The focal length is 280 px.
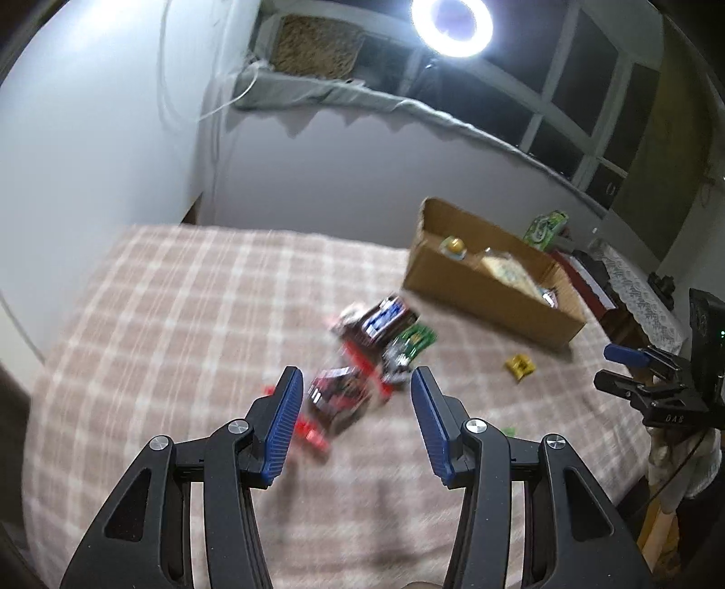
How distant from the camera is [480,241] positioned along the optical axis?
41.4cm

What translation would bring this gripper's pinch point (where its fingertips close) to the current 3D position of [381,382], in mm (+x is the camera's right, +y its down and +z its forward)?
(19, 29, 82)

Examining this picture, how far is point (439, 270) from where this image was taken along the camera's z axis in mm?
285

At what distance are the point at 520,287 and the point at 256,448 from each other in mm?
360

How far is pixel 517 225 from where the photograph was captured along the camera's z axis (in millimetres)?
884

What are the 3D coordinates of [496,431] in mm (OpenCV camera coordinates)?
(43, 40, 72)

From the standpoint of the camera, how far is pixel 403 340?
0.255 metres

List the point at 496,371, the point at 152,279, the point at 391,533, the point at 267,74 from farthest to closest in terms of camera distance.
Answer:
the point at 267,74
the point at 496,371
the point at 152,279
the point at 391,533

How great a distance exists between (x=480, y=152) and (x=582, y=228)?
70.5cm

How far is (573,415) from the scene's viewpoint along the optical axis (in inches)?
9.30

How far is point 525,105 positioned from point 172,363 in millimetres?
1963

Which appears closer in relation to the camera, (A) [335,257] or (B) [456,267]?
(B) [456,267]

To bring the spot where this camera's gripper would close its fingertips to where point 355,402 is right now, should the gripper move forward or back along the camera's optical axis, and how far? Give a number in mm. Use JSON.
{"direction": "forward", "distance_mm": 46}

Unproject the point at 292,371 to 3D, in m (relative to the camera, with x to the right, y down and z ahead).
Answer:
(-0.027, 0.029, 0.110)

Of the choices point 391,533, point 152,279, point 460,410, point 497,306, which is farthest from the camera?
point 497,306

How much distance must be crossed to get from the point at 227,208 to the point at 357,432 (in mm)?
713

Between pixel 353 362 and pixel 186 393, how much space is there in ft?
0.439

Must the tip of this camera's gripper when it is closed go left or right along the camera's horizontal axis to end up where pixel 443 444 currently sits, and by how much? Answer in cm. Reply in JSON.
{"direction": "right", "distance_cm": 2.6}

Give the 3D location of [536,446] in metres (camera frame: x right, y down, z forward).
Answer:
(0.058, 0.047, 0.067)

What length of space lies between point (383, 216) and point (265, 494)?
0.761m

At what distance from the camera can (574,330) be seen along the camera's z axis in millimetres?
278

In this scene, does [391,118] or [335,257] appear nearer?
[335,257]

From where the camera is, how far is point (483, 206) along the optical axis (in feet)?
2.662

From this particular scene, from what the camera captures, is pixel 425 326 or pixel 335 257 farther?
pixel 335 257

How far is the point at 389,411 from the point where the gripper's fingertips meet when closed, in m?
0.093

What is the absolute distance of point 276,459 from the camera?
73mm

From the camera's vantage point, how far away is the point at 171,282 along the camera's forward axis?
23.3 cm
